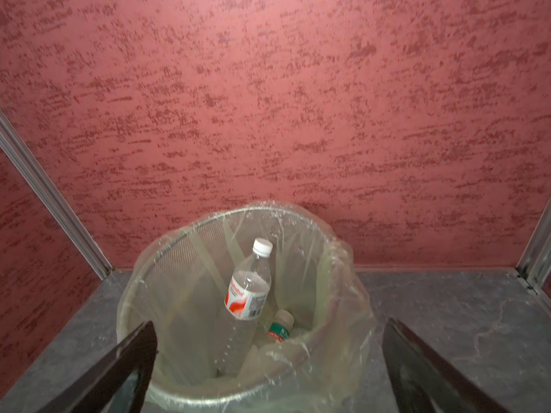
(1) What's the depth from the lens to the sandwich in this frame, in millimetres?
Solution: I don't see the sandwich anywhere in the frame.
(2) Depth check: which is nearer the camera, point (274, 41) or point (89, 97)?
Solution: Point (274, 41)
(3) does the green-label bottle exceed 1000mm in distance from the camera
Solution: No
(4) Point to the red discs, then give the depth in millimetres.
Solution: No red discs in view, so I can't say.
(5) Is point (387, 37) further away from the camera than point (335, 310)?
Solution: Yes
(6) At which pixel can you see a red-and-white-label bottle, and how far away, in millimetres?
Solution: (247, 297), 382mm
